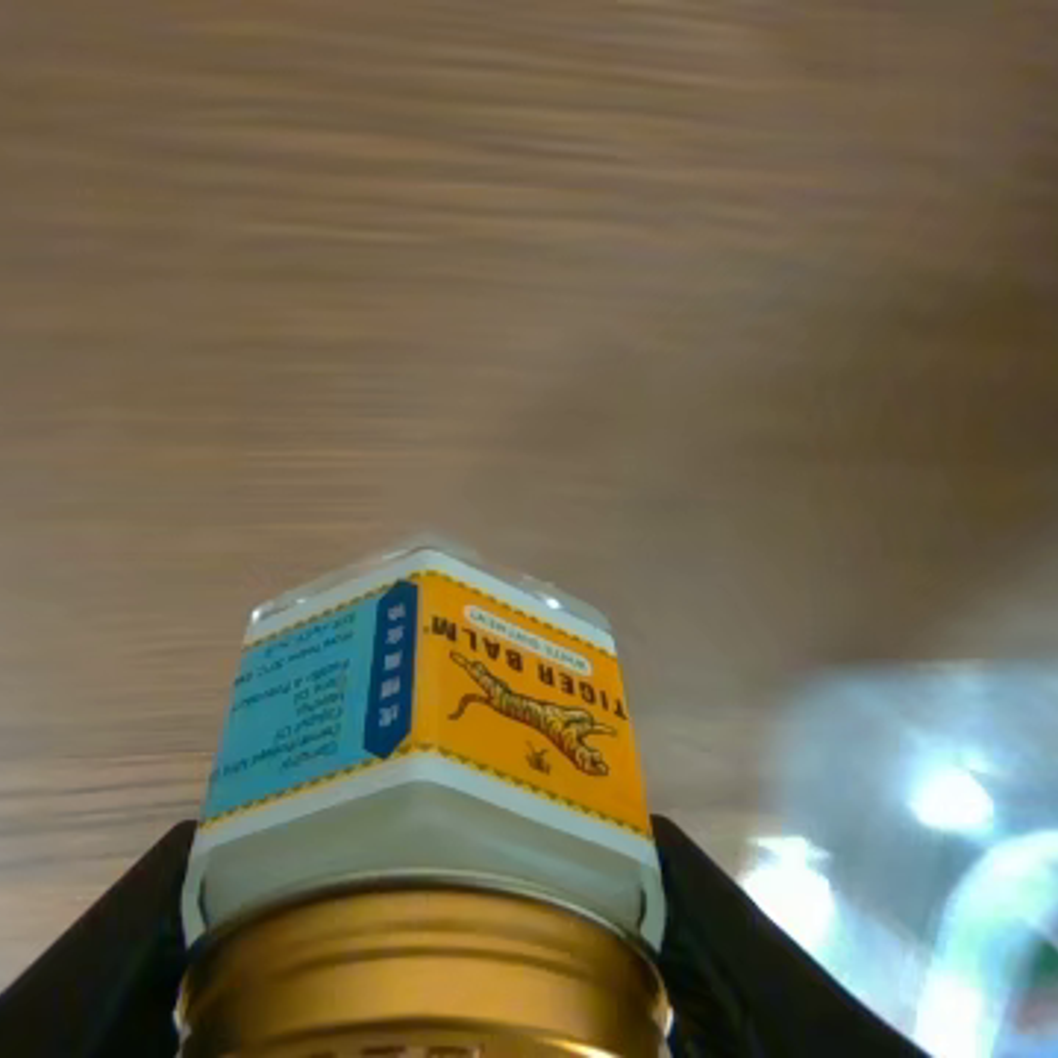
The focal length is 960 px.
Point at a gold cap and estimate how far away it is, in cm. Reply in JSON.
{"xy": [407, 971], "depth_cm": 6.7}
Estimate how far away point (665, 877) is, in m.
0.080
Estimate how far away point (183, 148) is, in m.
0.222
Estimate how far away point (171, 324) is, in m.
0.231
